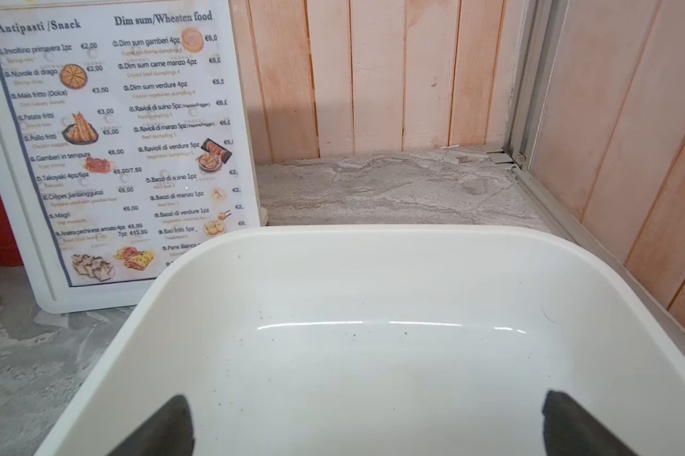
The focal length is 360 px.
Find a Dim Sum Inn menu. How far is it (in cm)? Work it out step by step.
Position in the image: (117, 75)
Edges: (20, 139), (236, 69)
Apparent span = √((236 - 20)² + (139 - 69)²) = 227 px
Actual span ≈ 15.0 cm
Depth = focal length × actual span / apparent span = 360 × 15.0 / 227 = 23.8 cm
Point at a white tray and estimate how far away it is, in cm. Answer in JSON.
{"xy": [365, 354], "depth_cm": 23.3}
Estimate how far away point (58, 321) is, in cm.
27.4
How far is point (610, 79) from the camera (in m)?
0.355
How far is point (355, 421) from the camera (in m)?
0.202
